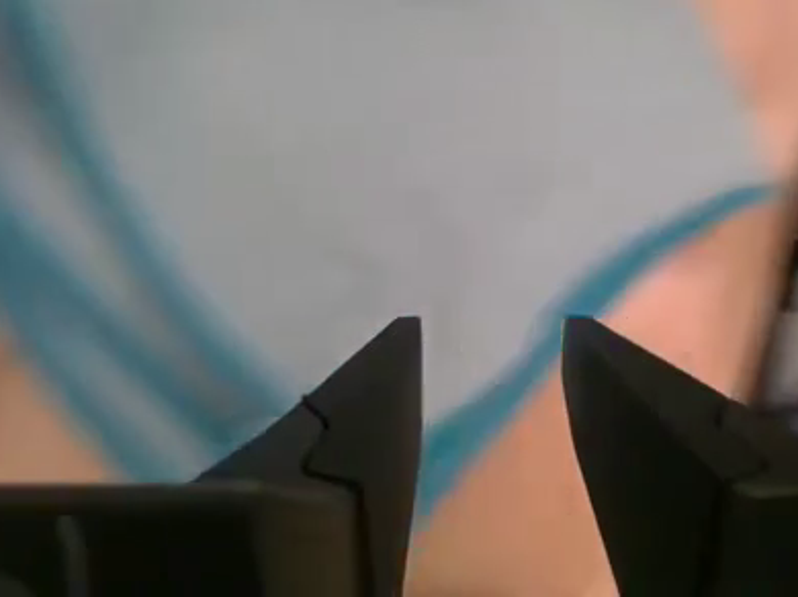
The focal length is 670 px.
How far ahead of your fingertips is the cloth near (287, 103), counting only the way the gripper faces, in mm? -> Roughly 65 millimeters ahead of the tips.
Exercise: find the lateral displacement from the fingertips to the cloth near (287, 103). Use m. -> Roughly 0.046 meters left.
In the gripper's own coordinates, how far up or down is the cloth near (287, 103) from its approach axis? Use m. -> Go 0.031 meters up.
